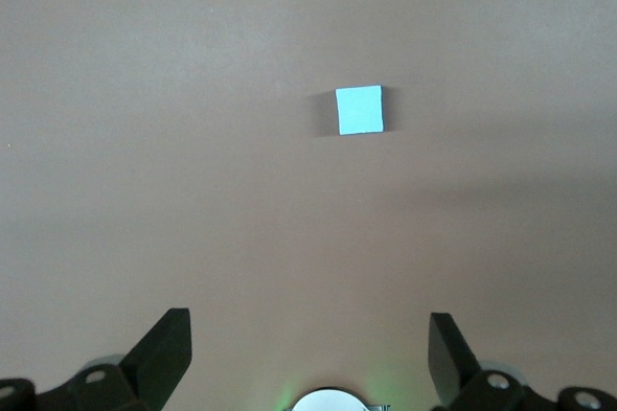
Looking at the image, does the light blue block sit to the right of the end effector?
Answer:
yes
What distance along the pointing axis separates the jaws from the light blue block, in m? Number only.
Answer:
0.395
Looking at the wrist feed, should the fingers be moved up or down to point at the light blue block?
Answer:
up
